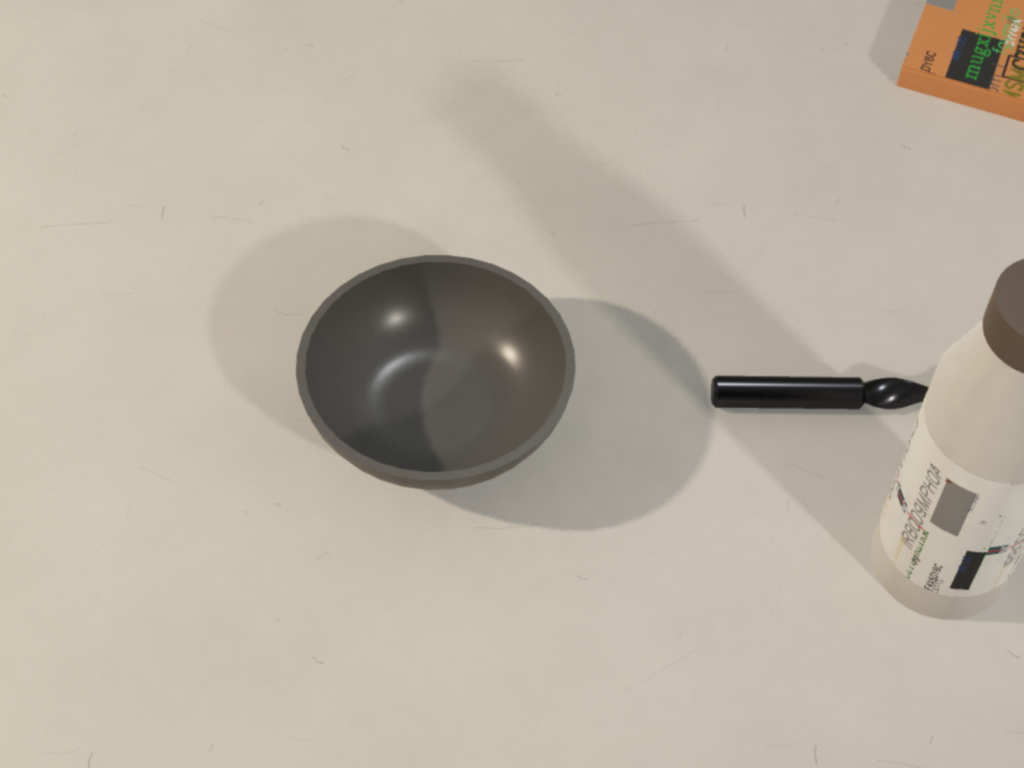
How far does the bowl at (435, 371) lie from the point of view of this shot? 22.5 inches
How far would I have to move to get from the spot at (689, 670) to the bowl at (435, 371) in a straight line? 5.3 inches
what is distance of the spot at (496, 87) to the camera 25.8 inches
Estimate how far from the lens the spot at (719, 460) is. 22.0 inches
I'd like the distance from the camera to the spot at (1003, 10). 26.5 inches
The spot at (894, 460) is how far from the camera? 22.0 inches
